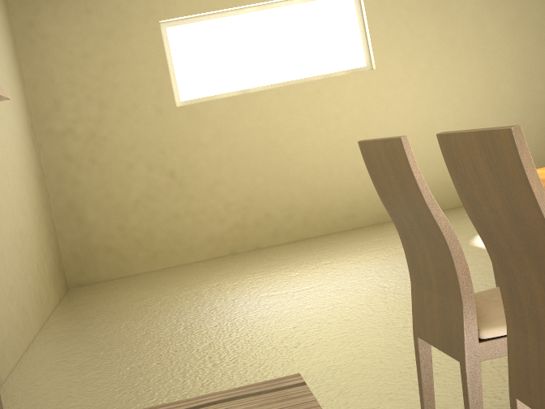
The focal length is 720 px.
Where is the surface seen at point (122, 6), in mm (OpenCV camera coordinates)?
(-1447, -1902, 6804)

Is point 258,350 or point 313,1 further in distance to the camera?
point 313,1

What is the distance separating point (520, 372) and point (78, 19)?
19.8 feet

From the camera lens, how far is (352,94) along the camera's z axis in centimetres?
721

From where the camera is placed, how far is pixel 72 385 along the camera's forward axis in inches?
148

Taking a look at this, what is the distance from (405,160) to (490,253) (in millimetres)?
349

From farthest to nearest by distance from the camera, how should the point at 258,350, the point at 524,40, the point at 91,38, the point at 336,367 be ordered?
1. the point at 524,40
2. the point at 91,38
3. the point at 258,350
4. the point at 336,367

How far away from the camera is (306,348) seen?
12.0 ft

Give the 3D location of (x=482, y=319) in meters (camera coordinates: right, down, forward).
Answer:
(0.58, 0.32, 2.03)

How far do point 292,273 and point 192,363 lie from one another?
1978 millimetres

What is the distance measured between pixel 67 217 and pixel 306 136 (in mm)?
2474

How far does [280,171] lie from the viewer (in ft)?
23.4

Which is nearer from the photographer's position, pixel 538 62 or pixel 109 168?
pixel 109 168

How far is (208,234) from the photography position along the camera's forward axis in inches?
279

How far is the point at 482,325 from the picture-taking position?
1992 mm

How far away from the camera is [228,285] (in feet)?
18.5

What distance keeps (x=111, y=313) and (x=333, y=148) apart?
9.62 feet

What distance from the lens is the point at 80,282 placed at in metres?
6.91

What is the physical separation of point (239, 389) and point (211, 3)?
15.3 ft

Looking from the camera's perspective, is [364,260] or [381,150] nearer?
[381,150]

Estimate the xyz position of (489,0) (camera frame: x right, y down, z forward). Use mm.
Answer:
(2185, -2062, 7364)

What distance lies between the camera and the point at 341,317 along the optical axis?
412cm

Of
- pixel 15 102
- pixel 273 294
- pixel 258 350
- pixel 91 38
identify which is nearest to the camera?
pixel 258 350
